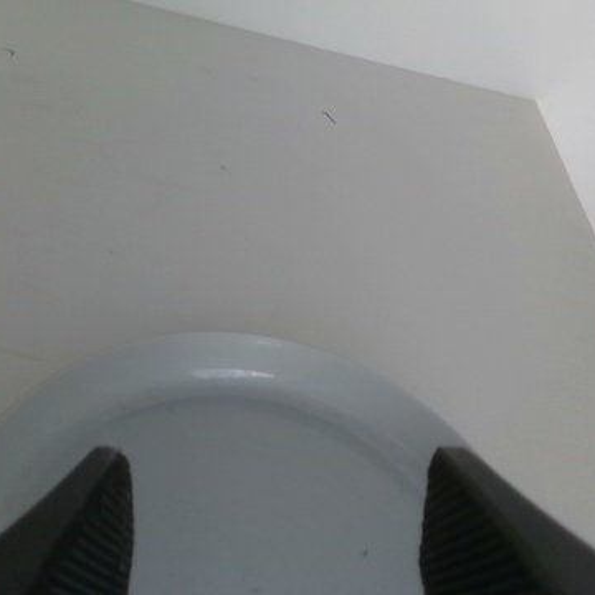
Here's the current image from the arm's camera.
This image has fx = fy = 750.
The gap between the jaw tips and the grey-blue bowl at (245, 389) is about 6.9 in.
